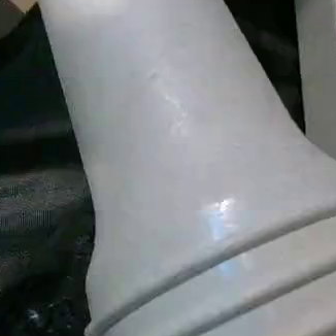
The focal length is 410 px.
<question>How much is the distance from pixel (279,46) to the leg at (204,189)? (in cm) Format: JSON</question>
<answer>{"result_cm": 13.9}</answer>
<question>How much is the distance from pixel (256,2) to pixel (287,63)? (in cm) Format: JSON</question>
<answer>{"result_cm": 3.5}</answer>
<question>How much is the distance from pixel (42,53) to pixel (36,36)? (in cm) Format: JSON</question>
<answer>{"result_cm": 0.8}</answer>
<question>How much is the distance from pixel (76,169) to pixel (249,316)? (in cm) Format: JSON</question>
<answer>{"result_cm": 10.1}</answer>
